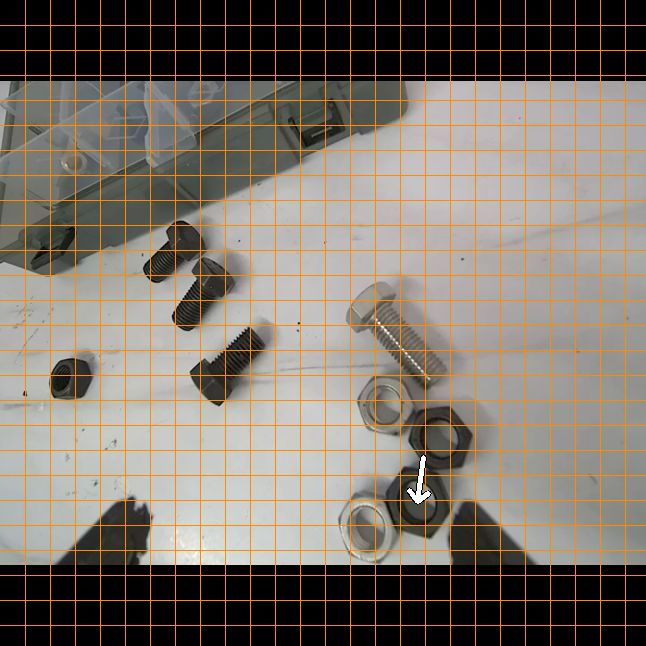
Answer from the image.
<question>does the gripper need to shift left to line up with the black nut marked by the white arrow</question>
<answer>nope</answer>
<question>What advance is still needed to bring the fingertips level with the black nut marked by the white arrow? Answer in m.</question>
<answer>around 0.064 metres</answer>
